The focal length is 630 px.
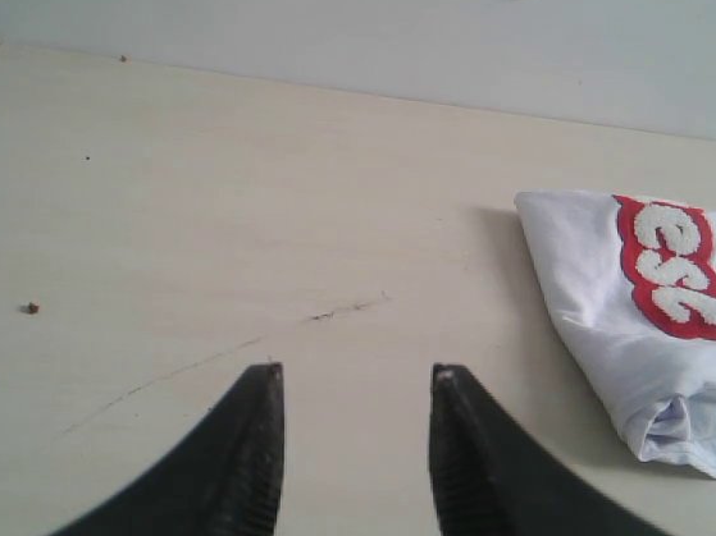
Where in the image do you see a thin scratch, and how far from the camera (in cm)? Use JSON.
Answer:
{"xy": [332, 312], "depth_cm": 38.8}

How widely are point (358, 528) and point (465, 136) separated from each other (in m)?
0.43

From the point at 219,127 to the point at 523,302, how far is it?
308mm

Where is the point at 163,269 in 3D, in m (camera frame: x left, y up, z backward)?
(0.123, -0.001, -0.398)

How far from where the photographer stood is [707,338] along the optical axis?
38.0 centimetres

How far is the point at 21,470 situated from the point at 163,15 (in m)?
0.47

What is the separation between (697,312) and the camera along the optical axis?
1.299 feet

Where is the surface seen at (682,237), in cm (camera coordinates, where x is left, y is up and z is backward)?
(-22.8, 2.2, -44.9)

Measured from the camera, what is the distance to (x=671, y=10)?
1.986 feet

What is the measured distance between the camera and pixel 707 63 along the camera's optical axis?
2.097ft

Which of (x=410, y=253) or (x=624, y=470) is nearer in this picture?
(x=624, y=470)

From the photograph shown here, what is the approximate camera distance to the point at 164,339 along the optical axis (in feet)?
1.15

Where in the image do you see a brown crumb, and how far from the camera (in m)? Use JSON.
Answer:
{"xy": [33, 307], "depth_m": 0.357}

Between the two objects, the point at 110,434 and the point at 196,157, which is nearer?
the point at 110,434

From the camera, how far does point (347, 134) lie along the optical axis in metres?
0.58

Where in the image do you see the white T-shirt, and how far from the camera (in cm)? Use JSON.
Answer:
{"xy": [626, 374], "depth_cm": 33.8}

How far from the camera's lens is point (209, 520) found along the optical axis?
78 millimetres

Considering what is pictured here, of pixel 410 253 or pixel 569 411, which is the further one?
pixel 410 253

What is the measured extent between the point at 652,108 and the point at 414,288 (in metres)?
0.42

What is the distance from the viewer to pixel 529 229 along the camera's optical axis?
46.8 centimetres
